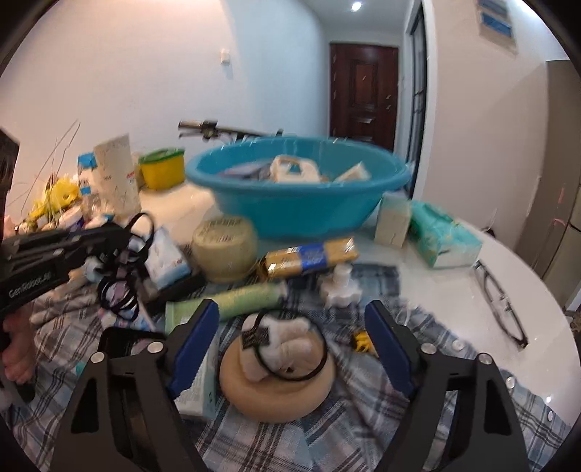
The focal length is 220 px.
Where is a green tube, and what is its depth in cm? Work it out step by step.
Position in the image: (247, 299)
Opposite edges: (222, 291), (228, 319)
Span in the image = √((228 - 222)² + (319 - 291)²) = 29 px
Real span ≈ 2.5 cm
Distance = focal length × real span / span in the image = 220 × 2.5 / 29 = 19.0 cm
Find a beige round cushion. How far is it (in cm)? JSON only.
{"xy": [275, 395], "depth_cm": 11.8}
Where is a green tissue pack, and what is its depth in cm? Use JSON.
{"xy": [446, 236], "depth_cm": 22.7}
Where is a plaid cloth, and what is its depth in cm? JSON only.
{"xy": [363, 399], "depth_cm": 12.0}
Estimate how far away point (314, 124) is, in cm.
280.8
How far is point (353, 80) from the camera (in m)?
2.965
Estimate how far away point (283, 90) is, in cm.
177.3
